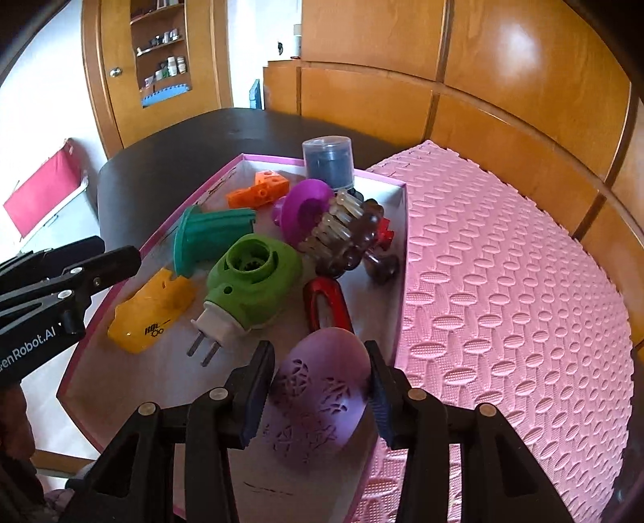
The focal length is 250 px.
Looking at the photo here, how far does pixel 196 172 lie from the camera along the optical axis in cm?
35.9

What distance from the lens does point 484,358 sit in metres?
0.149

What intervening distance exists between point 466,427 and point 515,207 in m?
0.385

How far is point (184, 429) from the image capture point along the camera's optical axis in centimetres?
6.5

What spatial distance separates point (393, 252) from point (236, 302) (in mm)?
126

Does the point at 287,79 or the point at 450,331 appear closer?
the point at 450,331

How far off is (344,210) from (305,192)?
3.7cm

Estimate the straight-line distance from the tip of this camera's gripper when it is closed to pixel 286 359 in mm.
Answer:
29

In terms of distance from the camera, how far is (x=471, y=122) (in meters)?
0.324

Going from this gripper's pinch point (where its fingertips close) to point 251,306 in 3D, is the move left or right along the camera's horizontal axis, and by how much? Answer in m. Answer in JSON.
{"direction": "left", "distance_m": 0.036}

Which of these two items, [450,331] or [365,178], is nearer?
[450,331]

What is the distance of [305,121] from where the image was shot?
0.535m

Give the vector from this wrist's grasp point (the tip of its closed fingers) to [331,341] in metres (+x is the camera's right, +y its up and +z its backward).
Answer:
(0.005, 0.011, 0.026)

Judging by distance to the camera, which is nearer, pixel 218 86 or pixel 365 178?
pixel 365 178

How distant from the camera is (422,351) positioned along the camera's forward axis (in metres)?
0.152

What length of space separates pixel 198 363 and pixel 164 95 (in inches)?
80.14

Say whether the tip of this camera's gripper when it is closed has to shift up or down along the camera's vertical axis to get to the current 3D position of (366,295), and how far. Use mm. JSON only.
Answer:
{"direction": "up", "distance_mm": 26}

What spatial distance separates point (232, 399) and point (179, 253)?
0.366 feet

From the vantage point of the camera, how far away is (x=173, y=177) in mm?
358

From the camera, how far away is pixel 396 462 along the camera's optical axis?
10.9 cm

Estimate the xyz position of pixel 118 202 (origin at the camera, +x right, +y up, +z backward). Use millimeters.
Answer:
(-364, 145, -332)

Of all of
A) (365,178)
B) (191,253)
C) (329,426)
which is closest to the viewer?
(329,426)

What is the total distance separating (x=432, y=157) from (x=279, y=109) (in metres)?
0.534

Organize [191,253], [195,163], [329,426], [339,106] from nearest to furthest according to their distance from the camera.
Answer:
1. [329,426]
2. [191,253]
3. [195,163]
4. [339,106]

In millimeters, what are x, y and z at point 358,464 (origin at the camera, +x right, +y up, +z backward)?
(22, -99, -106)

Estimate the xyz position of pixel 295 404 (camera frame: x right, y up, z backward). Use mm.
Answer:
(-9, -51, -94)

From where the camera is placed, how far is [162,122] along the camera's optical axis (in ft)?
3.932
